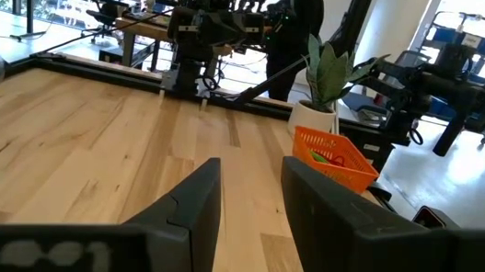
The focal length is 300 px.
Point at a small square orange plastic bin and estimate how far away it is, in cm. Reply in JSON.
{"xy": [352, 172], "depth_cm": 46.0}
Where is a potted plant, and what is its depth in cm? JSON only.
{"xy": [330, 73], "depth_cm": 64.9}
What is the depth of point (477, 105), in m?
0.67
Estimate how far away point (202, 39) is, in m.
0.56
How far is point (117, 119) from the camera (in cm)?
55.8
